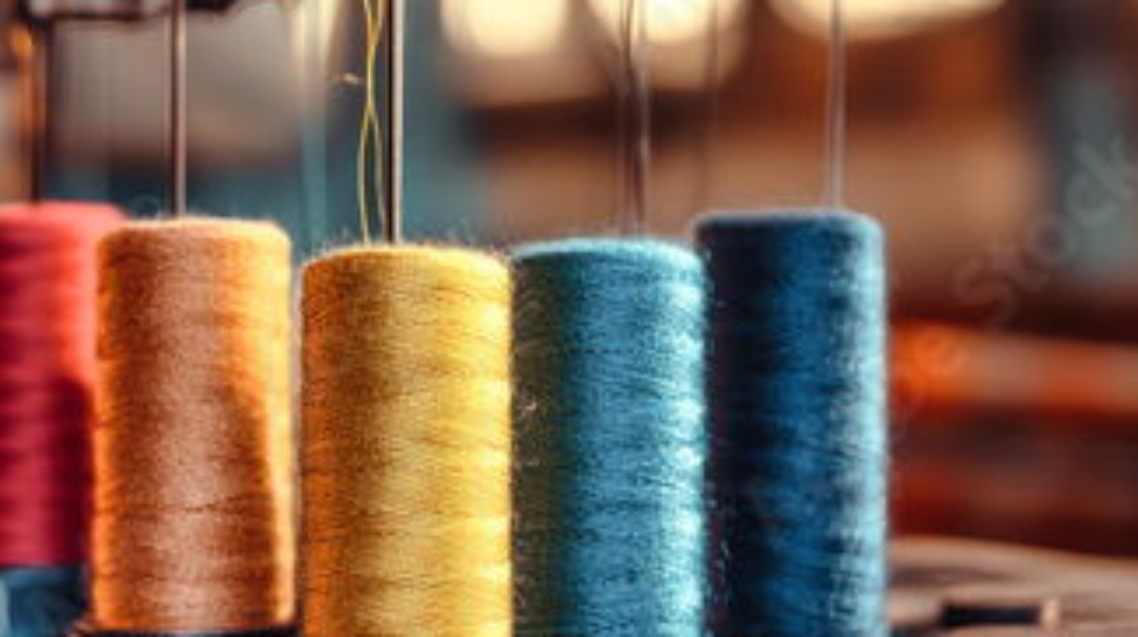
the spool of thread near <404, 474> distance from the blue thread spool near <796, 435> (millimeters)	126
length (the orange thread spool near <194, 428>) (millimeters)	116
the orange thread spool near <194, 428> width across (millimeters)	55
